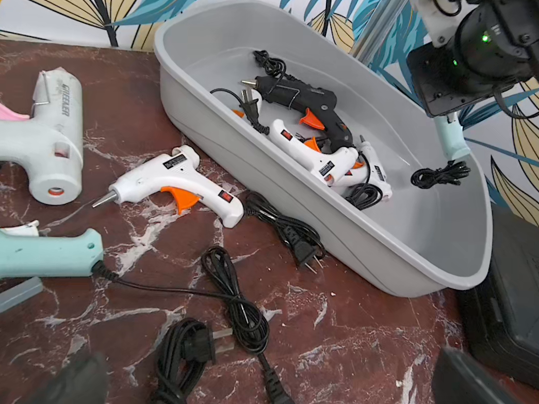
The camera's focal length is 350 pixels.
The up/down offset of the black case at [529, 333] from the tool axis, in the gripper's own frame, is 0.234 m down.
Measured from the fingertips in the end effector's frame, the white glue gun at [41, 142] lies 0.201 m left, 0.030 m down and 0.222 m forward.
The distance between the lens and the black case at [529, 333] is 0.380 m.
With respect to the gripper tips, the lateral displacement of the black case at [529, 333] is 0.286 m right.
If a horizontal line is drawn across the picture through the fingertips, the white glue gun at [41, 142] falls above it.
